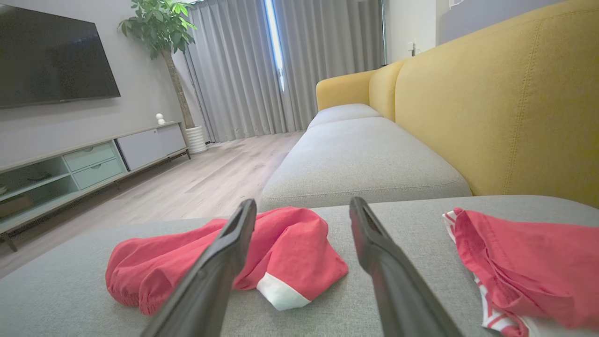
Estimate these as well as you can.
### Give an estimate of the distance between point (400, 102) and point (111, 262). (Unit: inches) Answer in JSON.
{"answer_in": 55.0}

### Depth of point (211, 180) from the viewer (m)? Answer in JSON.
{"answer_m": 1.998}

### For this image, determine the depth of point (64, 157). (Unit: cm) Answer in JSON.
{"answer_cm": 162.6}

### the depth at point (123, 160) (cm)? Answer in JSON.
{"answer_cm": 207.5}

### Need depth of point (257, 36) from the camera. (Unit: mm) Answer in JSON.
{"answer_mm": 3262}

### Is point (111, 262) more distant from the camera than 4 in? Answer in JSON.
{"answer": true}

